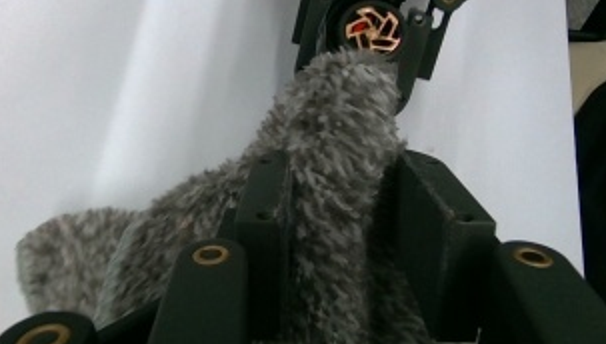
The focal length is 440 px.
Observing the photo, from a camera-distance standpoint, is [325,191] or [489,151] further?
[489,151]

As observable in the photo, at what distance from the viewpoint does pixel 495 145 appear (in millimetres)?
189

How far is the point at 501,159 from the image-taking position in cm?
18.7

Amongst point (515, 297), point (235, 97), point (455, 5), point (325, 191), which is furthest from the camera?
point (235, 97)

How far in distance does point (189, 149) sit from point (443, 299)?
0.460 feet

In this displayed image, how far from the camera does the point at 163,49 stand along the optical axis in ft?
0.663

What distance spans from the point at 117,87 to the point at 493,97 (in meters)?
0.171

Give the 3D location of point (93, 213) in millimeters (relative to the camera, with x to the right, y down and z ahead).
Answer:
(-84, 16, 174)

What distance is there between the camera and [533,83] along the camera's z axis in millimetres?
195

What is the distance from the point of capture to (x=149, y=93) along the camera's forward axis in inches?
7.75

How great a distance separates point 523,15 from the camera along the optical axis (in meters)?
0.204

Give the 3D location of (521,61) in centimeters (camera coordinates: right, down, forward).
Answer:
(10.1, -5.2, 19.8)

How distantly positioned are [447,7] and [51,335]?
0.450 feet

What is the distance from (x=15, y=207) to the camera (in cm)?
18.5

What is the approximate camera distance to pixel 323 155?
9.4cm

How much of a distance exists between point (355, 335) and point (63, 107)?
17.3cm

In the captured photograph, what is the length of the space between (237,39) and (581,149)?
242 mm

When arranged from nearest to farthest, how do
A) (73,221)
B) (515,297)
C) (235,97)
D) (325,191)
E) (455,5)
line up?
(515,297) → (325,191) → (455,5) → (73,221) → (235,97)

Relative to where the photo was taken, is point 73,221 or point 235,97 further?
point 235,97

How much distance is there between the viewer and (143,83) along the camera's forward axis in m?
0.198

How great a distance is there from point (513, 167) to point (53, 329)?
17.9 centimetres

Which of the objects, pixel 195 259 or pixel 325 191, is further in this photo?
pixel 325 191

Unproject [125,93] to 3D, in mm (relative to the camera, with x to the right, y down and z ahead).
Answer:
(-81, -36, 197)
